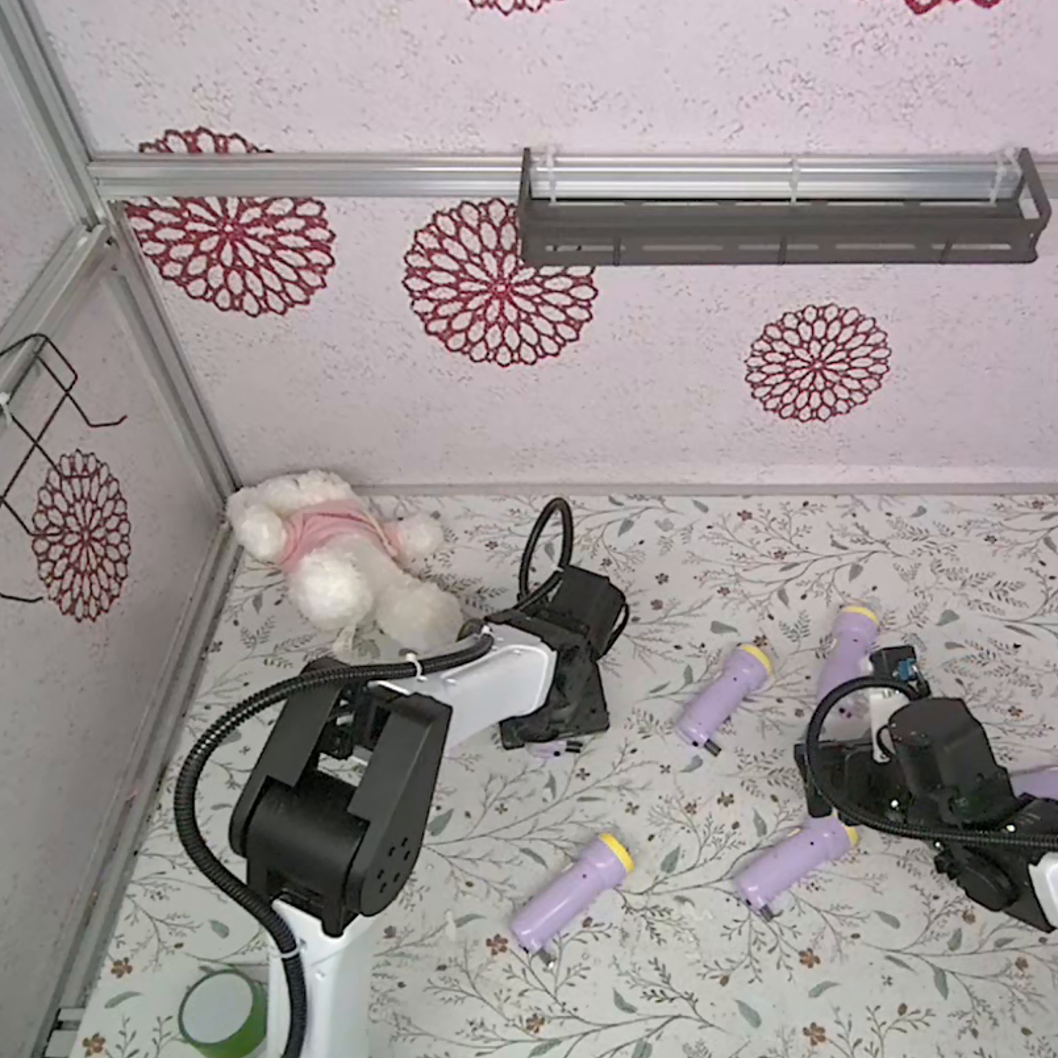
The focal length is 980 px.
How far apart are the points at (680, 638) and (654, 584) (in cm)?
8.6
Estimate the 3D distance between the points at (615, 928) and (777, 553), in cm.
48.8
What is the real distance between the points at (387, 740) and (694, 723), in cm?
48.4
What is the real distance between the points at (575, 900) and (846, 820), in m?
0.26
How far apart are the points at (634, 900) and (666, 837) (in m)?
0.07
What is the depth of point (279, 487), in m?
1.10
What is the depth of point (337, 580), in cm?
92.7
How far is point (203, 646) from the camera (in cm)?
110.8
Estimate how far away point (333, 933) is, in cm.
55.7
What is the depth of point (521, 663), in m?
0.69
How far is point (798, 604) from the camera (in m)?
1.13
